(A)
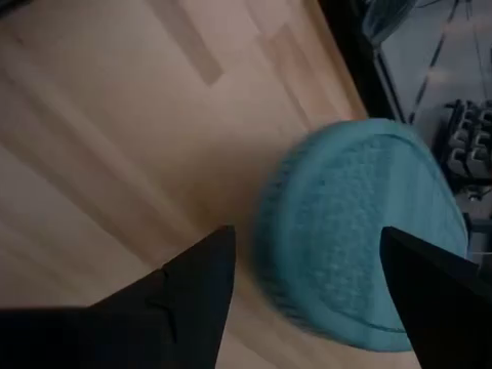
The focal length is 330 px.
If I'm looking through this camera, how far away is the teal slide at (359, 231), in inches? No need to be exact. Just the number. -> 5
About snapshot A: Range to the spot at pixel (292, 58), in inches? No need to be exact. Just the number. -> 8
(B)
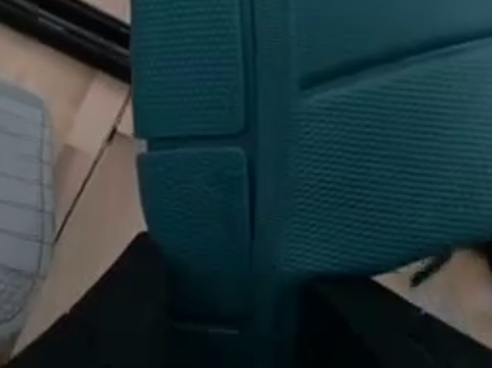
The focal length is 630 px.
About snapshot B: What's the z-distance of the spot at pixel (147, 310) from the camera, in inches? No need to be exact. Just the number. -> 3
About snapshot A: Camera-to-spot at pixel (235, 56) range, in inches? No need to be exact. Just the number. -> 6
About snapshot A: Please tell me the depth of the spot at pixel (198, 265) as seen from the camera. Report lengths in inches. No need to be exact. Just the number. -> 3
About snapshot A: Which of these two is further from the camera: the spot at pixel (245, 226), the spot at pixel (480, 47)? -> spot at pixel (480, 47)
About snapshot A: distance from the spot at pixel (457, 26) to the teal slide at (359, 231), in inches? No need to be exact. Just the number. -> 178
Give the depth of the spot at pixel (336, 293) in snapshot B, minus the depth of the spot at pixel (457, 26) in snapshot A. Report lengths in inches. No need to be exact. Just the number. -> -136
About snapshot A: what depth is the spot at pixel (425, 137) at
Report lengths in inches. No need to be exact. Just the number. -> 110
